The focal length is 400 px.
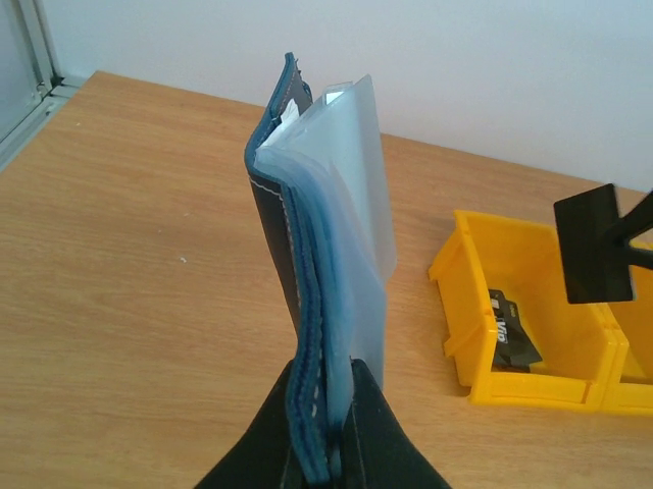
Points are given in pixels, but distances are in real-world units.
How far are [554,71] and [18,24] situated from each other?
700 mm

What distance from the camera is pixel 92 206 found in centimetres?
39.8

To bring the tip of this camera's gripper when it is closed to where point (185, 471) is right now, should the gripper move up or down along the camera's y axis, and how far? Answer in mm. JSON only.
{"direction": "down", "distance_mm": 122}

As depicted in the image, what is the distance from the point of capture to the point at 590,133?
62.0 centimetres

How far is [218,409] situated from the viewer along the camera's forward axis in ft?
0.982

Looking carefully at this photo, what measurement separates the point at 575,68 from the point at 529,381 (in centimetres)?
45.4

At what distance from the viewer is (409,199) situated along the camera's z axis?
0.526m

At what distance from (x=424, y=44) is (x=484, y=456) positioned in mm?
483

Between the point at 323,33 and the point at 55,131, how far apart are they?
0.348 metres

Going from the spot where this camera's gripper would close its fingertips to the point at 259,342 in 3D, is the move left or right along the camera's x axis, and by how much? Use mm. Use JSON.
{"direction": "left", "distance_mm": 55}

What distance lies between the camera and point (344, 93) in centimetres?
13.2

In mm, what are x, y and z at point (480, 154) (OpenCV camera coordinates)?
(256, -143, 650)

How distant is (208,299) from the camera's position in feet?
1.179

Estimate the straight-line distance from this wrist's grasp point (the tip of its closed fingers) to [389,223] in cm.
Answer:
10.2

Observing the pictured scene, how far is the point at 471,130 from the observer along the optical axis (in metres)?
0.620

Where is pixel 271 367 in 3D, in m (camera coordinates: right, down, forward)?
(-0.043, 0.104, 0.330)

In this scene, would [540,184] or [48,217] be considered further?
[540,184]

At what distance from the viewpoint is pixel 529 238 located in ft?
1.384

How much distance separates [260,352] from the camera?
0.336 meters

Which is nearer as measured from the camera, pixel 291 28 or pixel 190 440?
pixel 190 440

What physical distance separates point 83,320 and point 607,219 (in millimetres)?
410

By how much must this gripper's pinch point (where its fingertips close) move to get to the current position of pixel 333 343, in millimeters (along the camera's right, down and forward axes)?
(1, -14, -19)

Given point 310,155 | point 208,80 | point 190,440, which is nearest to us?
point 310,155

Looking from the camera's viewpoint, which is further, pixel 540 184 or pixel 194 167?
pixel 540 184

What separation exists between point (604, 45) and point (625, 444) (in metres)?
0.483

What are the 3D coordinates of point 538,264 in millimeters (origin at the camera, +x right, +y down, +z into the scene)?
(230, 24, 424)

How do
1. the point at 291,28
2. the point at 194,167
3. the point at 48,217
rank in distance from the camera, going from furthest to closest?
the point at 291,28 > the point at 194,167 > the point at 48,217
